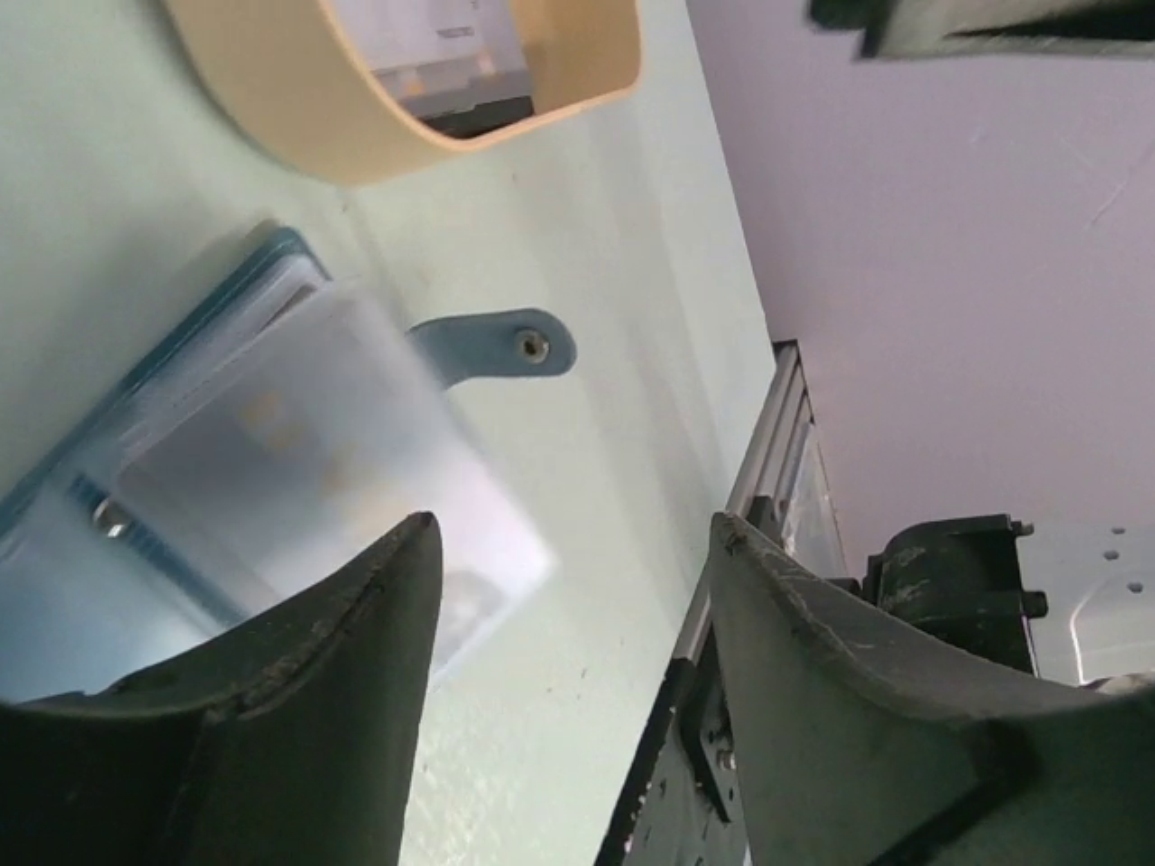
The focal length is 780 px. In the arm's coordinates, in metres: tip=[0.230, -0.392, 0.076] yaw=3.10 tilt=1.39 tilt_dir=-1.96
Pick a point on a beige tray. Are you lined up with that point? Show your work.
Beige tray: pixel (293, 85)
Where the gripper would land if it went straight down: (312, 554)
Offset right in the image ≈ -0.045 m
Offset up in the image ≈ 0.085 m
Image right, in the arm's axes = (cos(yaw), sin(yaw)) = (cos(3.10), sin(3.10)) = (-0.999, 0.042)
Image up, in the arm's axes = (-sin(yaw), cos(yaw)) = (-0.042, -0.999)
Move = offset right × image right + offset up × image up = -0.045 × (-0.999, 0.042) + 0.085 × (-0.042, -0.999) = (0.041, -0.087) m
Goal = tip + move = (0.230, -0.392) + (0.041, -0.087) = (0.271, -0.479) m
Distance to move = √(0.041² + (-0.087)²) = 0.096 m
Lined up (within 0.02 m)? 0.096 ≥ 0.02, so no
